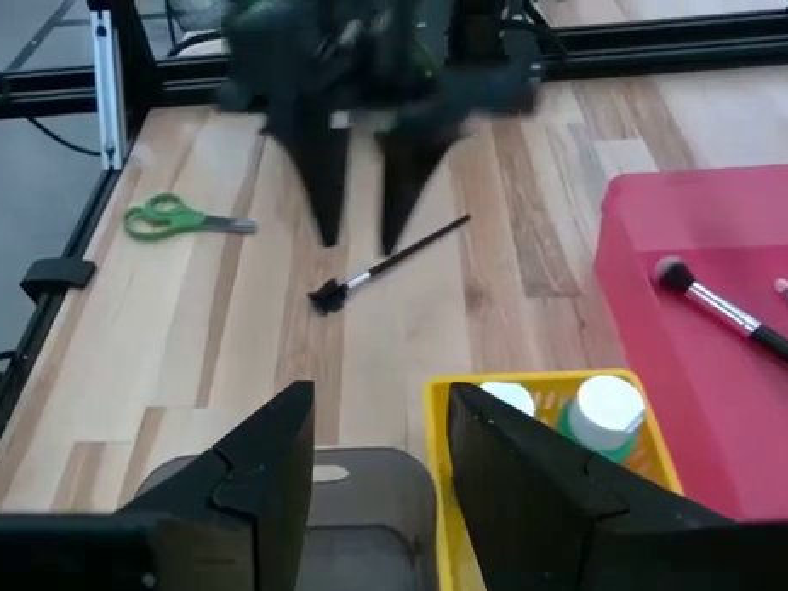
Prompt: How much does the wrist need to advance for the fingertips to be even with the yellow basket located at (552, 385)? Report lengths in cm. Number only.
Response: 17

Prompt: I need the approach-axis distance from the fingertips to the brush located at (676, 280). Report lengths in cm. Number only.
Response: 27

Prompt: What's the sideways correction so the jaws line up with the brush located at (676, 280)? Report lengths in cm. Number only. Use signs: + is right.
Response: 23

Prompt: What is the distance that the fingertips are from the handle located at (766, 338)? Report lengths in cm. Number only.
Response: 36

Prompt: What's the horizontal offset of the yellow basket from the tool tip in this view? Report lengths in cm. Number only. Use signs: + is right.
Response: 11

